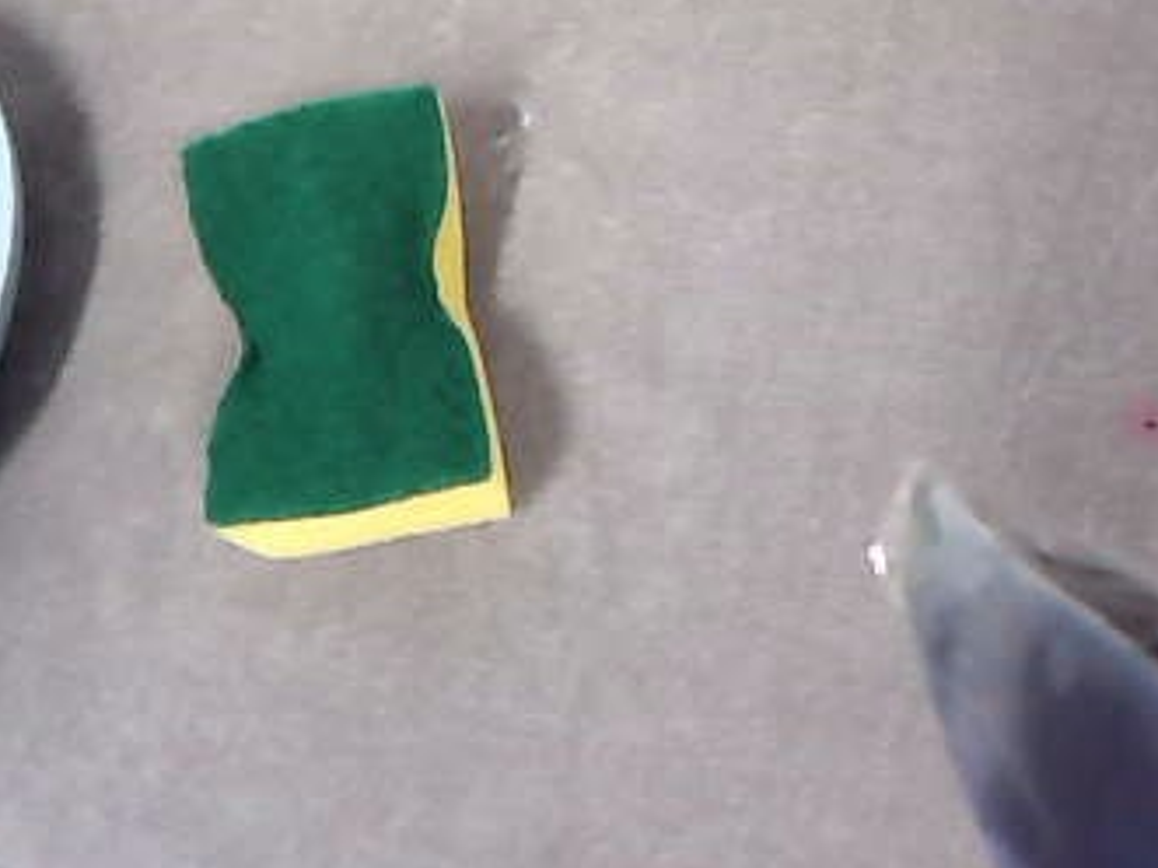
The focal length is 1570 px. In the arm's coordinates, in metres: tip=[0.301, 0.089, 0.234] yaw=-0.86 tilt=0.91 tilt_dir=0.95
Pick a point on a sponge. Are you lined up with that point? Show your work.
Sponge: at (358, 435)
Where the gripper would land if lowered straight down: (706, 842)
Error right in the image ≈ -0.065 m
Error up in the image ≈ 0.080 m
Image right, in the arm's axes = (cos(yaw), sin(yaw)) = (cos(-0.86), sin(-0.86)) = (0.652, -0.758)
Image up, in the arm's axes = (-sin(yaw), cos(yaw)) = (0.758, 0.652)
Move = error right × image right + error up × image up = -0.065 × (0.652, -0.758) + 0.080 × (0.758, 0.652) = (0.018, 0.101) m
New position = tip + move = (0.301, 0.089) + (0.018, 0.101) = (0.319, 0.190) m
Distance to move = √(0.018² + 0.101²) = 0.103 m
Lined up (within 0.02 m)? 0.103 ≥ 0.02, so no
